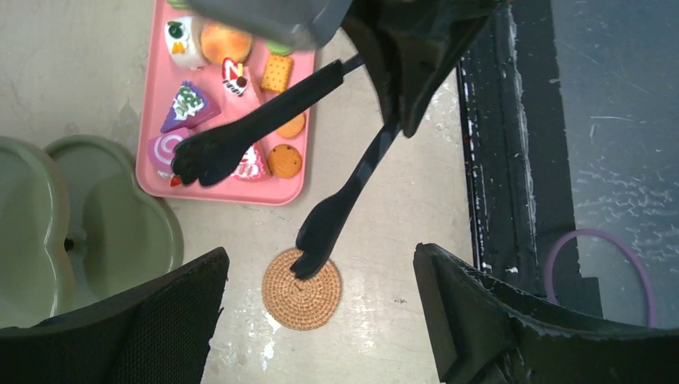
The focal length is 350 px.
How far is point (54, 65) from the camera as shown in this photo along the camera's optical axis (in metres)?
0.471

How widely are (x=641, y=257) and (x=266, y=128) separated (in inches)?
17.38

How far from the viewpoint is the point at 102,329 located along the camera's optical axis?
0.224ft

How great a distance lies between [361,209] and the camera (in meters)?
0.426

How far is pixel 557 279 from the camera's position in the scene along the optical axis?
1.300 ft

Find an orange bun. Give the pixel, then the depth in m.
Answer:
(224, 44), 0.412 m

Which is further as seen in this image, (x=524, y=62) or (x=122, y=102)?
(x=122, y=102)

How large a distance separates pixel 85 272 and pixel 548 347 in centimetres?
54.8

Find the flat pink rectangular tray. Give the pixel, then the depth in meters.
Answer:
(240, 196), 0.437 meters

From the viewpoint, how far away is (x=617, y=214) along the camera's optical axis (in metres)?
0.395

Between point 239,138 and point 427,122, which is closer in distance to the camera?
point 239,138

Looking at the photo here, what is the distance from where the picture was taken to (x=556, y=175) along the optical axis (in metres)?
0.403

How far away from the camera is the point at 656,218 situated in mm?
392

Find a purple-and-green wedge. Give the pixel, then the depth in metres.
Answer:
(187, 104), 0.412 metres

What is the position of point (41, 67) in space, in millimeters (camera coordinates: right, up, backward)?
(-420, 177, -472)

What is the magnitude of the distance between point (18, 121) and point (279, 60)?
0.376 meters

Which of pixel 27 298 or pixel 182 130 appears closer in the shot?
pixel 27 298

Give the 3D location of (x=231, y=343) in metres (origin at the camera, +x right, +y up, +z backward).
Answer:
(-0.141, -0.186, -0.429)

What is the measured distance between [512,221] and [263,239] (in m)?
0.304

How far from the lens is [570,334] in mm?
53
